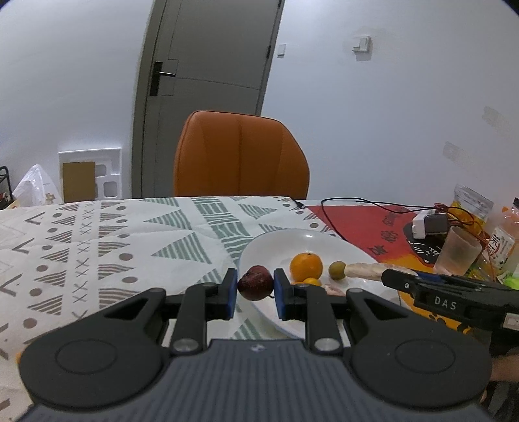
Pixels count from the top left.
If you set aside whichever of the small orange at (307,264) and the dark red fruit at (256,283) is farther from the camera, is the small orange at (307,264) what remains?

no

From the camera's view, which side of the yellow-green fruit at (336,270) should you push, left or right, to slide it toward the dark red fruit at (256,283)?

right

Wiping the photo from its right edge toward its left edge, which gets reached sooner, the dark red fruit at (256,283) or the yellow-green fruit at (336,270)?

the yellow-green fruit

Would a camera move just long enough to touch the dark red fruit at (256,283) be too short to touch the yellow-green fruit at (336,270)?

yes

